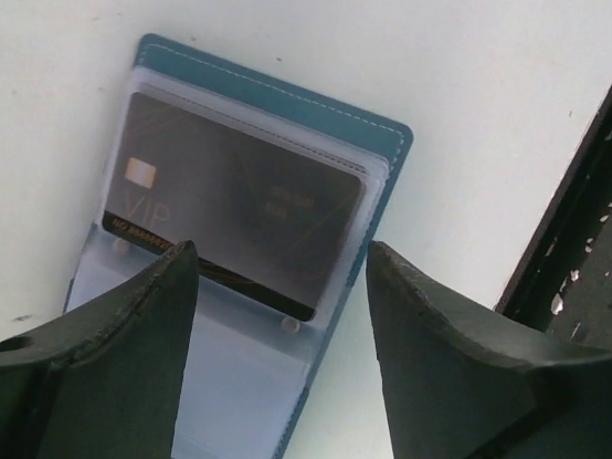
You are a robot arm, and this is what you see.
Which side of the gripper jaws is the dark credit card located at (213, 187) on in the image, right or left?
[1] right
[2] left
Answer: [2]
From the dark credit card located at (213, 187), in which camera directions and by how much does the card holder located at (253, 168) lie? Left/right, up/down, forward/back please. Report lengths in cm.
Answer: 1.4 centimeters right, 0.6 centimeters up, 0.5 centimeters back
